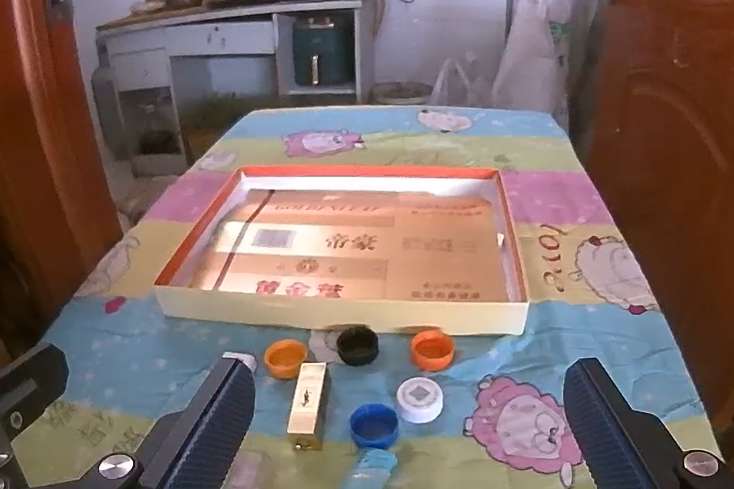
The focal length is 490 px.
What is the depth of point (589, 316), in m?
0.382
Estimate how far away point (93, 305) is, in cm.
38.2
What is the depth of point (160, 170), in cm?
211.3
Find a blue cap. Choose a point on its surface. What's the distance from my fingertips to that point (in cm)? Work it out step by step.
Where the fingertips would meet: pixel (417, 368), depth: about 12.9 cm
Blue cap: pixel (375, 425), depth: about 29.1 cm
Forward = object depth - fingertip depth = 29.1 - 12.9 = 16.2 cm
Right of the fingertips: about -2.5 cm
Down from the fingertips: about 8.4 cm
Distance = sqrt(forward^2 + right^2 + down^2) = sqrt(16.2^2 + (-2.5)^2 + 8.4^2) = 18.4 cm
